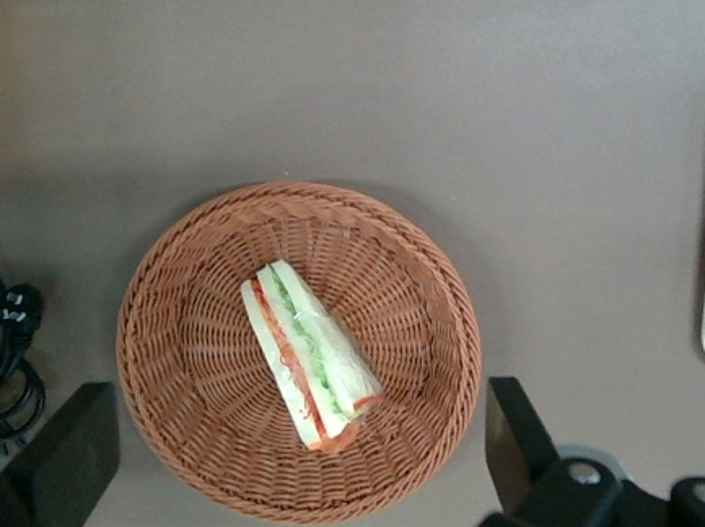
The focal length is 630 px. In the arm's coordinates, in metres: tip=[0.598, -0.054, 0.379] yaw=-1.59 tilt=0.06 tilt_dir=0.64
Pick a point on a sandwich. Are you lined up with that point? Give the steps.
Sandwich: pixel (310, 353)
Going straight down, the gripper lands at: (383, 186)
Error right in the image ~ -0.053 m
Error up in the image ~ -0.115 m
Image right, in the arm's axes = (cos(yaw), sin(yaw)) = (cos(-1.59), sin(-1.59)) = (-0.019, -1.000)
Image up, in the arm's axes = (-sin(yaw), cos(yaw)) = (1.000, -0.019)
Move = error right * image right + error up * image up = -0.053 * (-0.019, -1.000) + (-0.115) * (1.000, -0.019) = (-0.114, 0.055) m
Goal = tip + move = (0.598, -0.054) + (-0.114, 0.055) = (0.484, 0.001) m
Distance to move = sqrt((-0.114)**2 + 0.055**2) = 0.127 m
Lined up (within 0.02 m)? 0.127 >= 0.02, so no
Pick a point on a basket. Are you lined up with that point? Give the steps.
Basket: pixel (184, 340)
Going straight down, the gripper lands at: (383, 186)
Error right in the image ~ -0.172 m
Error up in the image ~ -0.131 m
Image right, in the arm's axes = (cos(yaw), sin(yaw)) = (cos(-1.59), sin(-1.59)) = (-0.019, -1.000)
Image up, in the arm's axes = (-sin(yaw), cos(yaw)) = (1.000, -0.019)
Move = error right * image right + error up * image up = -0.172 * (-0.019, -1.000) + (-0.131) * (1.000, -0.019) = (-0.128, 0.174) m
Goal = tip + move = (0.598, -0.054) + (-0.128, 0.174) = (0.470, 0.120) m
Distance to move = sqrt((-0.128)**2 + 0.174**2) = 0.216 m
Lined up (within 0.02 m)? 0.216 >= 0.02, so no
